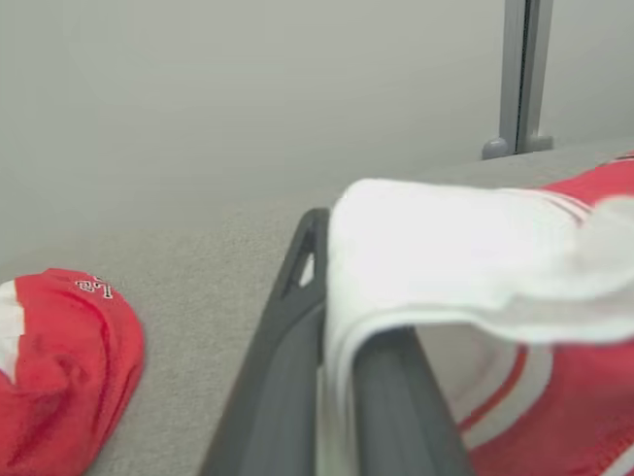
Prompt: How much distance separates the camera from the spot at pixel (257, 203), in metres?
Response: 0.437 metres.

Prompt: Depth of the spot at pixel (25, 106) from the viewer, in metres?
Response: 0.652 metres.

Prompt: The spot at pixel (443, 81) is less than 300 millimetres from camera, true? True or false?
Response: False.

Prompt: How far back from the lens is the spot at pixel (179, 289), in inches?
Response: 13.4 inches.

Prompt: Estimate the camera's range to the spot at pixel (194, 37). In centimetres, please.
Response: 60.9 centimetres.

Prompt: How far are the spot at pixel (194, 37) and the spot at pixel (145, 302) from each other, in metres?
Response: 0.412 metres.

